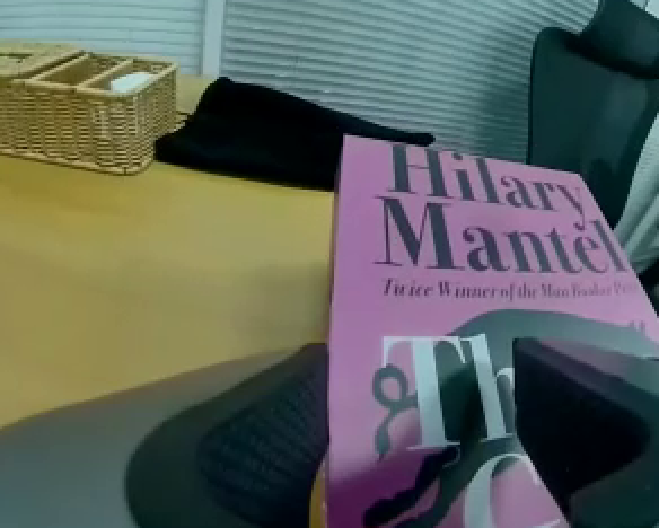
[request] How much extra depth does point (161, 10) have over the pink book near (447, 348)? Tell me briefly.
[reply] By about 38.5 cm.
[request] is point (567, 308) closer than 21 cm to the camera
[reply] Yes.
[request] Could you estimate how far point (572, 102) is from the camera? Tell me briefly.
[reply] It's roughly 55.2 cm from the lens.
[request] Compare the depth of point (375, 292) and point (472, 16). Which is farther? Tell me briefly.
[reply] Point (472, 16) is more distant.
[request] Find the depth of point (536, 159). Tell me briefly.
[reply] 61.1 cm or so.
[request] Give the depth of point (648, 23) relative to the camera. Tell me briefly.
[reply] Estimated at 42.1 cm.
